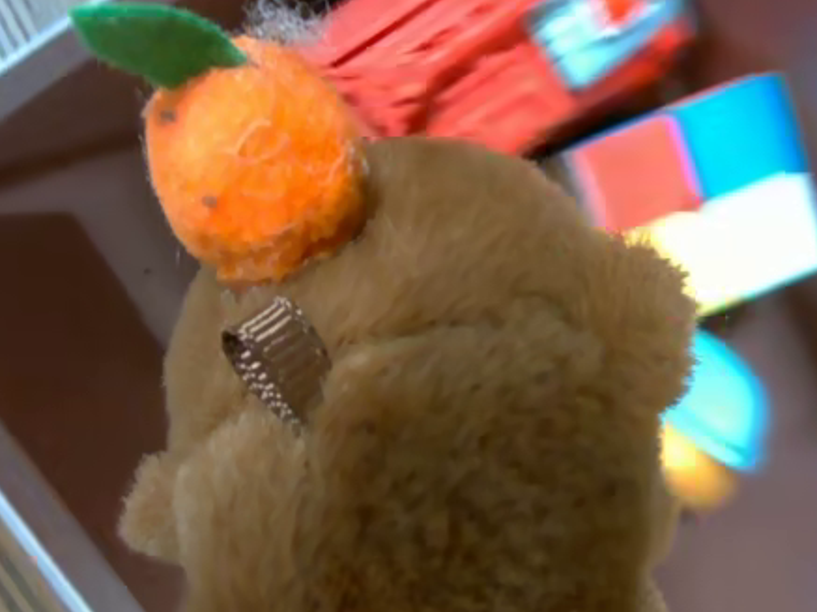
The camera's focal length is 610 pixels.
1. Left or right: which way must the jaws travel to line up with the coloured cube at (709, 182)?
Right.
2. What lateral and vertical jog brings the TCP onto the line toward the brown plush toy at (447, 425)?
Right: 0.1 inches, up: 1.3 inches.
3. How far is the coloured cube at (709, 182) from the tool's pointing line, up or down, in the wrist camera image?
Up: 1.4 inches.
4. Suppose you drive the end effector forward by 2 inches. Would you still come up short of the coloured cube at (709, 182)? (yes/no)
Yes.
